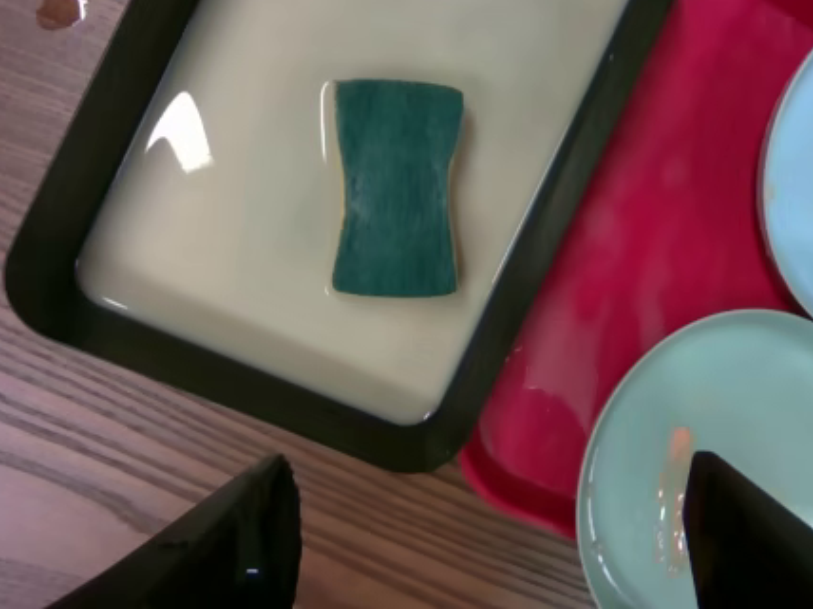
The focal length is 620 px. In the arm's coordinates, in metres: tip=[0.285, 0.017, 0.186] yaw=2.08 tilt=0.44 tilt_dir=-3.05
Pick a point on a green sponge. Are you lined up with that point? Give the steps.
Green sponge: pixel (397, 116)
Where the gripper would land: (411, 316)
Error right in the image ≈ -0.007 m
Error up in the image ≈ 0.085 m
Image right, in the arm's axes = (cos(yaw), sin(yaw)) = (cos(2.08), sin(2.08)) = (-0.487, 0.873)
Image up, in the arm's axes = (-sin(yaw), cos(yaw)) = (-0.873, -0.487)
Move = error right * image right + error up * image up = -0.007 * (-0.487, 0.873) + 0.085 * (-0.873, -0.487) = (-0.071, -0.048) m
Target = tip + move = (0.285, 0.017) + (-0.071, -0.048) = (0.214, -0.031) m
Length of the move = sqrt((-0.071)^2 + (-0.048)^2) = 0.086 m
Lined up (within 0.02 m)? 0.086 >= 0.02, so no
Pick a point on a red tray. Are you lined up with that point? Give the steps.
Red tray: pixel (663, 264)
Where the gripper would land: (411, 316)
Error right in the image ≈ 0.126 m
Error up in the image ≈ 0.023 m
Image right, in the arm's axes = (cos(yaw), sin(yaw)) = (cos(2.08), sin(2.08)) = (-0.487, 0.873)
Image up, in the arm's axes = (-sin(yaw), cos(yaw)) = (-0.873, -0.487)
Move = error right * image right + error up * image up = 0.126 * (-0.487, 0.873) + 0.023 * (-0.873, -0.487) = (-0.081, 0.099) m
Target = tip + move = (0.285, 0.017) + (-0.081, 0.099) = (0.204, 0.116) m
Length of the move = sqrt((-0.081)^2 + 0.099^2) = 0.128 m
Lined up (within 0.02 m)? 0.128 >= 0.02, so no
